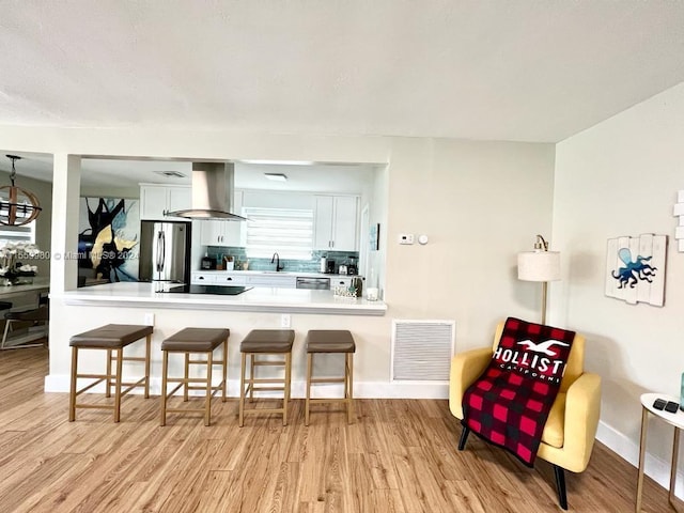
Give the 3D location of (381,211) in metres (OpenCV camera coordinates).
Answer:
(0.40, -0.46, 3.35)

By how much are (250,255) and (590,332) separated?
4.74m

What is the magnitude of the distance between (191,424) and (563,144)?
3735 millimetres

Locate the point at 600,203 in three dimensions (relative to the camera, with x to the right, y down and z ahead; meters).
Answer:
(1.91, -0.39, 2.44)

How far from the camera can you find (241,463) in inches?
79.8

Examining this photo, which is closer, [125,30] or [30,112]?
[125,30]

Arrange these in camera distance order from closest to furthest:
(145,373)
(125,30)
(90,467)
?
(125,30) < (90,467) < (145,373)

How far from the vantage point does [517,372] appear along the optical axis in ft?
7.41

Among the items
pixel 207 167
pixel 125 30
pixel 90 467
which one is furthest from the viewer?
pixel 207 167

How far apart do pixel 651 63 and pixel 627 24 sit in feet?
1.54

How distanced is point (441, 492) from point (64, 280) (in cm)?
333

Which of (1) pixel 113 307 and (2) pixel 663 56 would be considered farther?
(1) pixel 113 307

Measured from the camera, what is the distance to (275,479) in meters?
1.90

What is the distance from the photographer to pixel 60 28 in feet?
5.02

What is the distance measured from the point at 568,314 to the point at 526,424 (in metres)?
1.29

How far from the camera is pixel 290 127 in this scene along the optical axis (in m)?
2.73

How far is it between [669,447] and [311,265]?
15.2 ft

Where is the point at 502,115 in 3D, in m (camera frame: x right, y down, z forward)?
(1.16, -1.01, 2.38)

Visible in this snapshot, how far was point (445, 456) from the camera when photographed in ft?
7.07

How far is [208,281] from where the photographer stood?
204 inches

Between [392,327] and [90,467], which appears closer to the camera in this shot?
[90,467]

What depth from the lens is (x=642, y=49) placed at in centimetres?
157

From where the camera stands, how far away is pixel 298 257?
18.6 feet
